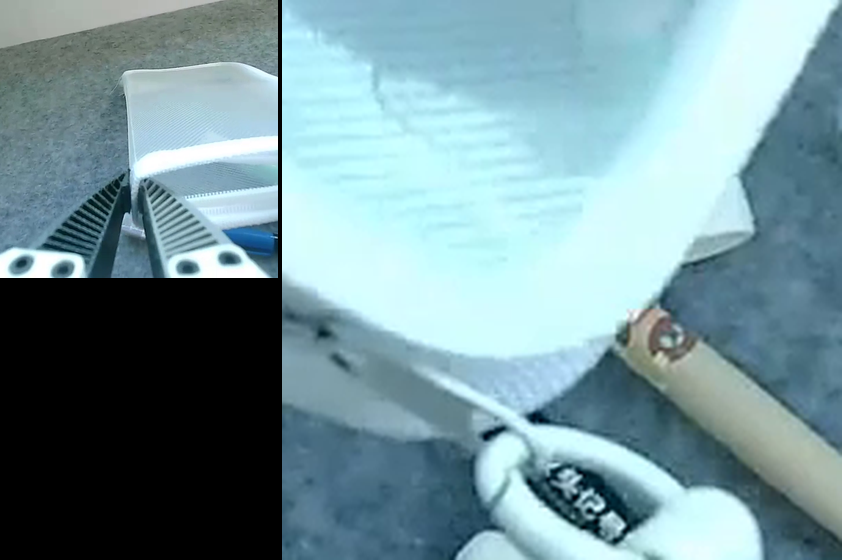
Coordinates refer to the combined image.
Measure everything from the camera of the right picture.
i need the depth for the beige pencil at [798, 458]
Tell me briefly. That's 19.5 cm.
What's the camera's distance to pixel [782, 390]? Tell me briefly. 20.2 cm or so.
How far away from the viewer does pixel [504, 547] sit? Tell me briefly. It's 20.3 cm away.
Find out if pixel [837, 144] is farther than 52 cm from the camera no
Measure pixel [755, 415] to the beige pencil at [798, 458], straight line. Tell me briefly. 1.0 cm or so.
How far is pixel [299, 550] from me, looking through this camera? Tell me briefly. That's 21.2 cm.
